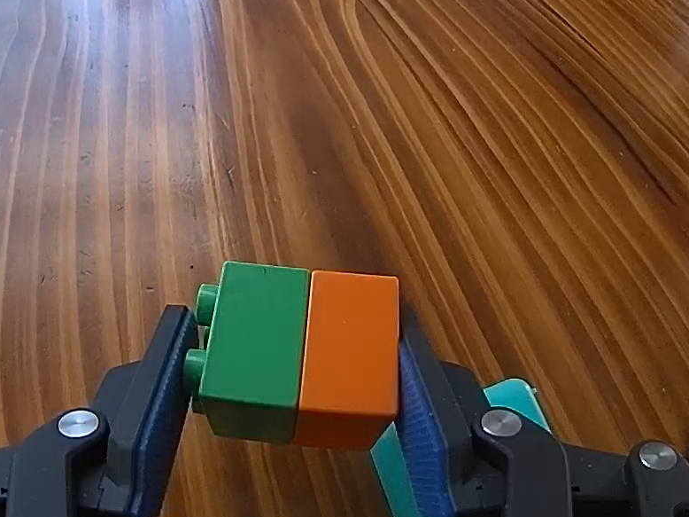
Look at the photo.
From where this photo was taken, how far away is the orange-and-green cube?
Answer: 10.0 cm
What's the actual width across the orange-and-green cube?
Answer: 3.8 cm
